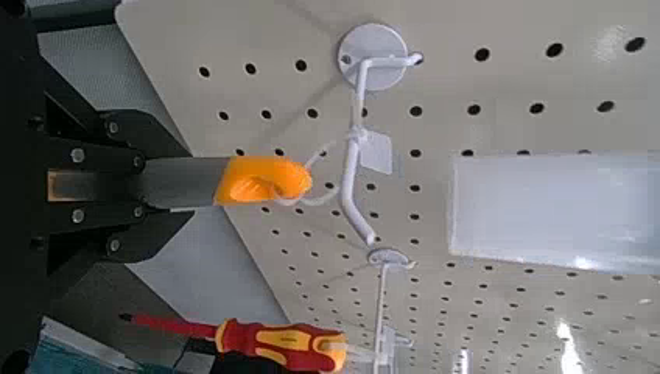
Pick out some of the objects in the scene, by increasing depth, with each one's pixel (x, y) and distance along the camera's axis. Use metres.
- white rectangular panel: [581, 211]; 0.085 m
- white metal hook: [352, 214]; 0.102 m
- white pegboard: [235, 77]; 0.187 m
- white metal hook: [388, 259]; 0.281 m

